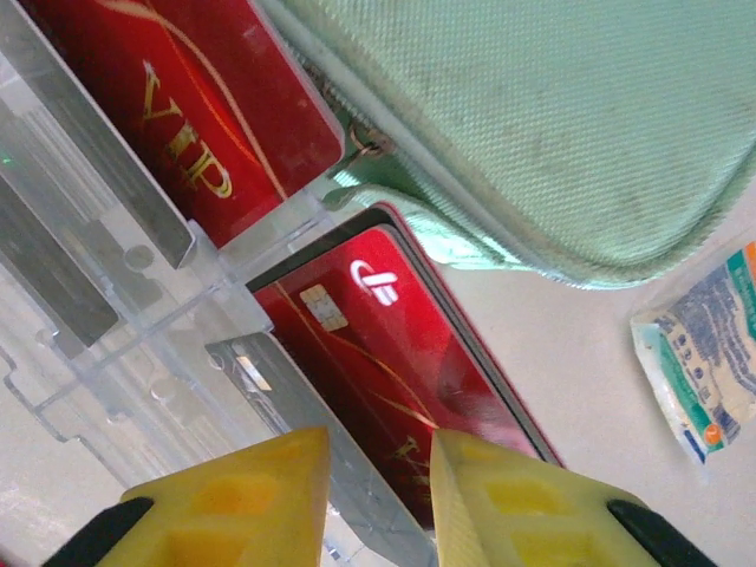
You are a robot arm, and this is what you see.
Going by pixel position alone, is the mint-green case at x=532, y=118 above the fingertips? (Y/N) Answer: Y
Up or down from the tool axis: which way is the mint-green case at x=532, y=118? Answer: up
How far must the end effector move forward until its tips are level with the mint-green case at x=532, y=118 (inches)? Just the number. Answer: 2.0
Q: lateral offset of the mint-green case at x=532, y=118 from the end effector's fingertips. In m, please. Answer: 0.037 to the right
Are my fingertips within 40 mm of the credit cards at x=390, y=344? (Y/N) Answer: Y
